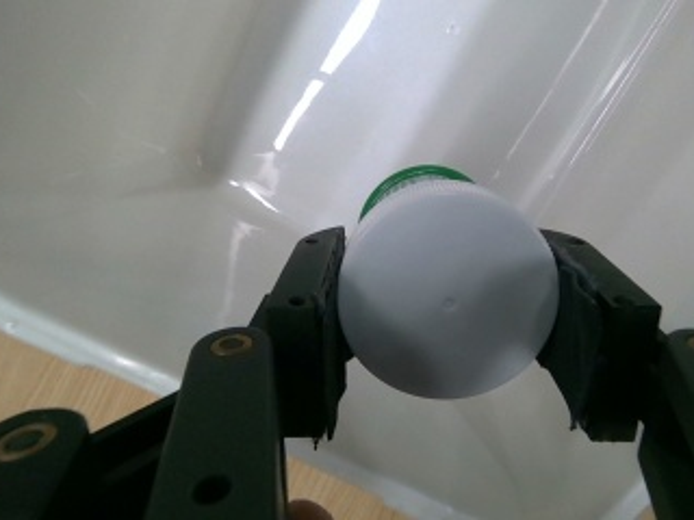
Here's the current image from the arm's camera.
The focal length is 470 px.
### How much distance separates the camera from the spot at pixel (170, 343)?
about 4.7 inches

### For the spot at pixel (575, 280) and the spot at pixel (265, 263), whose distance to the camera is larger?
the spot at pixel (265, 263)

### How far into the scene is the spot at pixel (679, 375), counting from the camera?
about 2.4 inches

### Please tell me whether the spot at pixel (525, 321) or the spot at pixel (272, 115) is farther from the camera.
the spot at pixel (272, 115)

